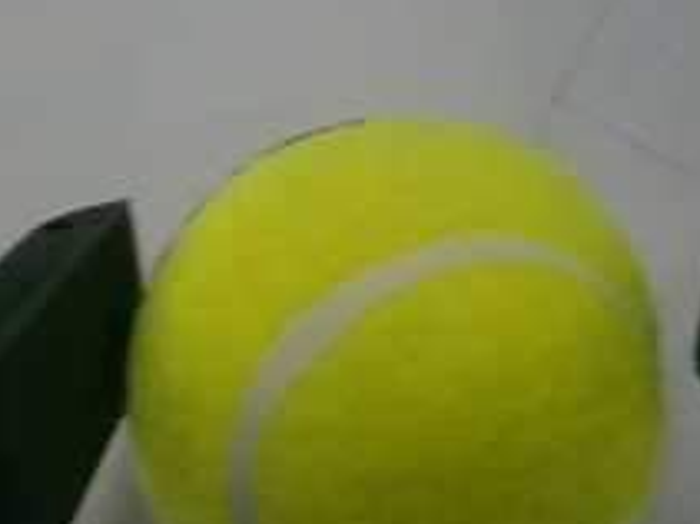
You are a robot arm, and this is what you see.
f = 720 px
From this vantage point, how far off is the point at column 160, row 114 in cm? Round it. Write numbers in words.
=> fourteen centimetres
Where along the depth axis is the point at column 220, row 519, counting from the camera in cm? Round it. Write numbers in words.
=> seven centimetres
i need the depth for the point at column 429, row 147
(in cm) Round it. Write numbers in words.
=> seven centimetres
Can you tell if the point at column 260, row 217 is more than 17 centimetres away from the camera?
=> no
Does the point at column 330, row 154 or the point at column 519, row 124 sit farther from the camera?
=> the point at column 519, row 124
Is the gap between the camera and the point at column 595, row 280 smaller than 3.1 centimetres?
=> no
